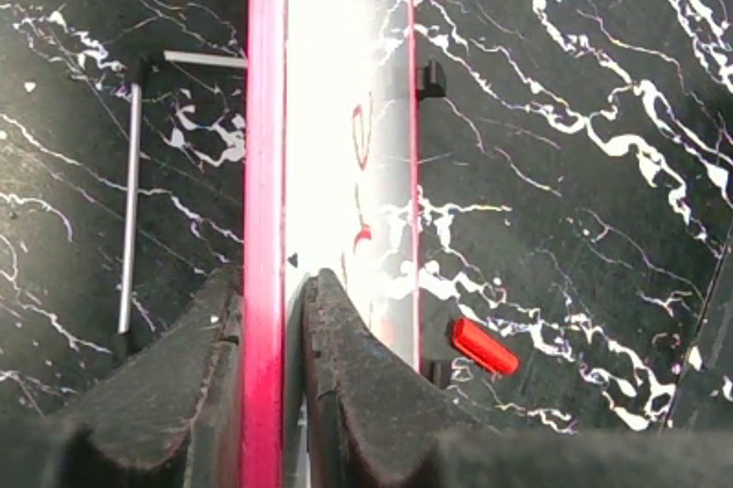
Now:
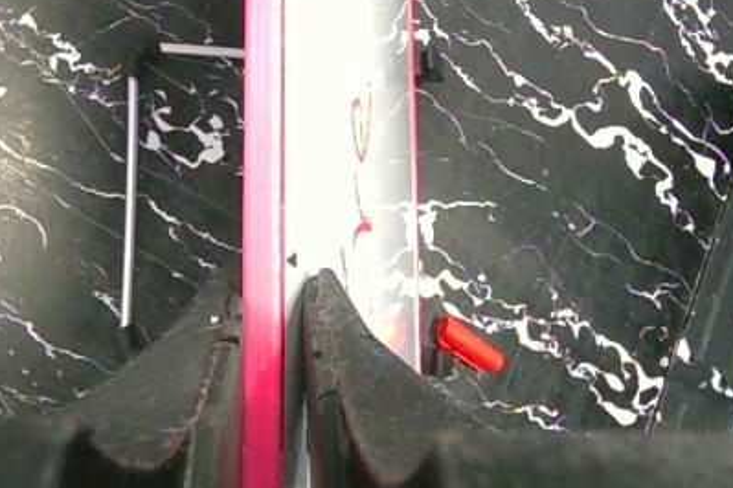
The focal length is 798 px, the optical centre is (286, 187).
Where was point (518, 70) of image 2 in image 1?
[535, 77]
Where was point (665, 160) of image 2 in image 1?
[679, 169]
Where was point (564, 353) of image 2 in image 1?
[578, 357]
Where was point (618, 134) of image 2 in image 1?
[632, 143]
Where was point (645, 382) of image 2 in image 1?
[657, 389]
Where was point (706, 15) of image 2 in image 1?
[720, 27]
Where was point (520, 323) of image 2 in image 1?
[534, 327]
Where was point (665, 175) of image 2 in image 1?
[679, 184]
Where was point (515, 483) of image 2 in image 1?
on the gripper
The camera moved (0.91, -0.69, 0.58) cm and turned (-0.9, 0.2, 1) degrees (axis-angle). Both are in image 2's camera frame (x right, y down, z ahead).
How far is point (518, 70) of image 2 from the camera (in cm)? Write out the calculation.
Match in image 1: (535, 77)
Lens distortion: small
With the camera's turn undone = (535, 77) rotated by (0.9, -0.2, -1) degrees = (530, 60)
Shift in x = 530 - 518 = 12 px
Pixels from centre = 530 - 286 = 244 px
Depth = (focal length · move right - pixels from centre · move ahead) / shift = (798 · 0.91 - 244 · 0.58) / 12 = (726.18 - 141.52) / 12 = 584.66 / 12 = 48.7 cm
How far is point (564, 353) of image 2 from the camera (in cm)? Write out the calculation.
Match in image 1: (578, 357)
Lens distortion: small
With the camera's turn undone = (578, 357) rotated by (0.9, -0.2, -1) degrees = (577, 339)
Shift in y = 339 - 353 = -14 px
Pixels from centre = 339 - 187 = 152 px
Depth = (focal length · move down - pixels from centre · move ahead) / shift = (798 · (-0.69) - 152 · 0.58) / (-14) = (-550.62 - 88.16) / (-14) = -638.78 / (-14) = 45.6 cm
